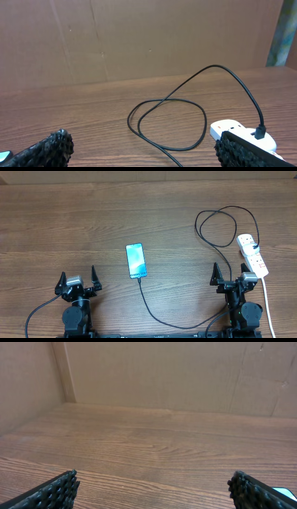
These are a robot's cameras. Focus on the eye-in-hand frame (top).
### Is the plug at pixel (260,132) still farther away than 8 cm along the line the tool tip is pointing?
Yes

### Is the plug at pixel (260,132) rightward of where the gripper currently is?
Yes

